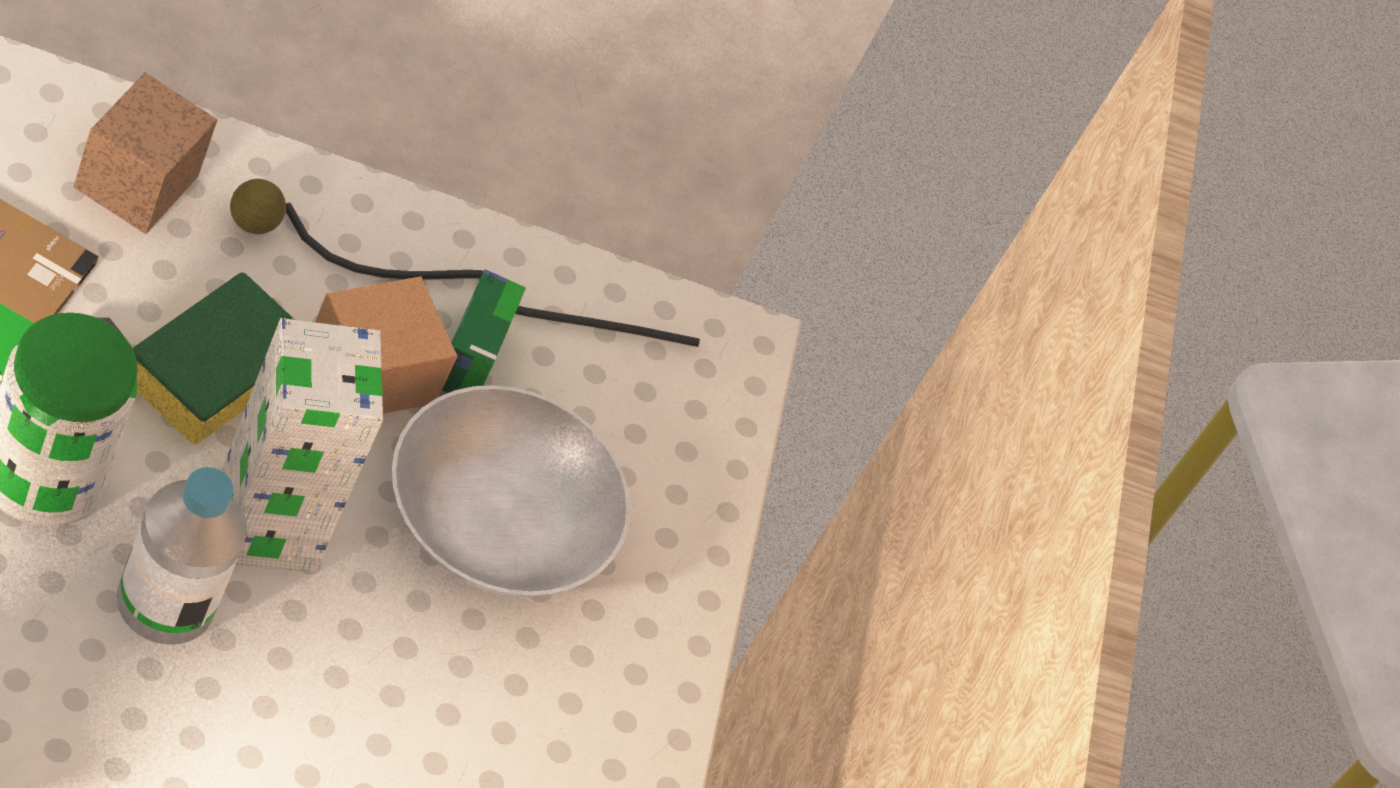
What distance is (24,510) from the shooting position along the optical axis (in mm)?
2320

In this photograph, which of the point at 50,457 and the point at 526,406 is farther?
the point at 526,406

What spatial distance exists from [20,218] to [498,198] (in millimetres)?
684

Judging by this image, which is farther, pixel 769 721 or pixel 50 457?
pixel 769 721

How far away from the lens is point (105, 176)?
247.8 cm

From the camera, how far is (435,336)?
2455mm

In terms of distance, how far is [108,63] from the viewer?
3029 mm

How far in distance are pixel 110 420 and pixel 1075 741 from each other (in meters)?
0.676

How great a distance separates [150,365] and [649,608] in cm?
38.3

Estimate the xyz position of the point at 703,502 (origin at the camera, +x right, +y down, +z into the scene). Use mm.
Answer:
(2, 78, 2525)

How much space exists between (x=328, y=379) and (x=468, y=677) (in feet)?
0.837

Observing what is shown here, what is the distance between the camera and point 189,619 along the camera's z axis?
7.541 feet

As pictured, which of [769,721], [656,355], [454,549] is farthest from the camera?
[769,721]

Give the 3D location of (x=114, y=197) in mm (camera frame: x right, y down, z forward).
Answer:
(-413, -139, 2489)

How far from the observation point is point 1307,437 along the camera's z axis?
3.260 m

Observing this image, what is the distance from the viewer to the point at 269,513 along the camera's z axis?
2.321m

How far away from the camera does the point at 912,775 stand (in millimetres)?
2306

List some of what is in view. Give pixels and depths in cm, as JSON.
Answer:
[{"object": "jar", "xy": [63, 417], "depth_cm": 223.8}, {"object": "box", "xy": [483, 330], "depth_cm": 248.3}]
